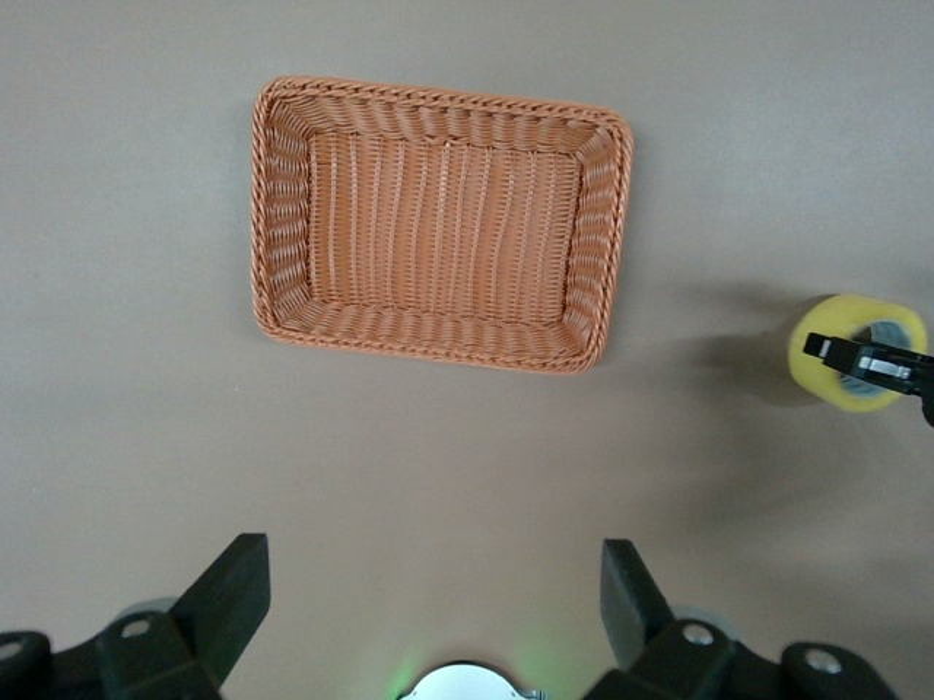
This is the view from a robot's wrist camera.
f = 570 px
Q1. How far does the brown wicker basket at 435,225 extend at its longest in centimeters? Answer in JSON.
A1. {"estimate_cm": 34.1}

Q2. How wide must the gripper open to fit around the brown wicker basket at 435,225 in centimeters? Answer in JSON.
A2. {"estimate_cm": 24.3}

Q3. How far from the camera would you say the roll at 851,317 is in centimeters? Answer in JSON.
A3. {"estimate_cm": 52.7}

